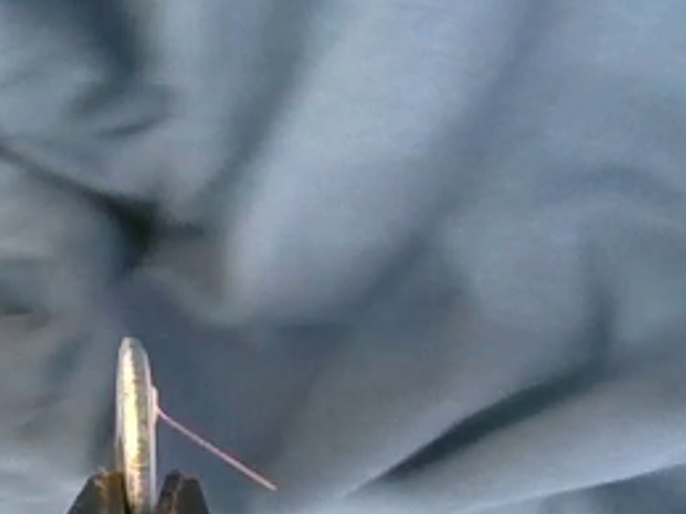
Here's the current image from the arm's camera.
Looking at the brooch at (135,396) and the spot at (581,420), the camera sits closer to the brooch at (135,396).
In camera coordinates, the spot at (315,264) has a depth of 18.0 cm.
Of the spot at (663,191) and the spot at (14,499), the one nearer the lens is the spot at (663,191).
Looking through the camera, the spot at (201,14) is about 16.8 cm away.
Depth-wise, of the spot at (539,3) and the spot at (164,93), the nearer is the spot at (539,3).
